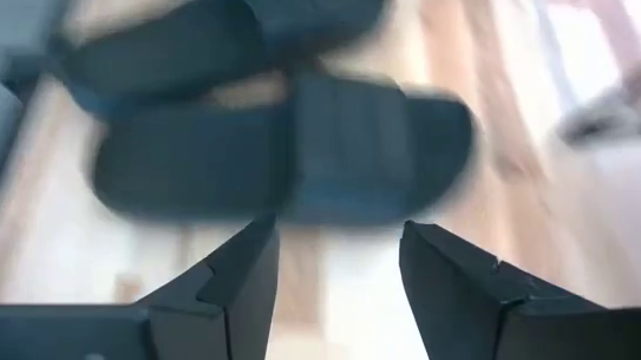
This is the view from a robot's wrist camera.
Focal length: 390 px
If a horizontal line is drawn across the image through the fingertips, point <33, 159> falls above it.
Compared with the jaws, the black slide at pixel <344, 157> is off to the right.
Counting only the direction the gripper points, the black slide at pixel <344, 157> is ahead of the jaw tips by 11.9 centimetres.
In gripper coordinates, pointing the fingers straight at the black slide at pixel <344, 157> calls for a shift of 1.3 centimetres to the right and 2.3 centimetres down.
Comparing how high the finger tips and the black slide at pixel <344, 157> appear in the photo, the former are lower.
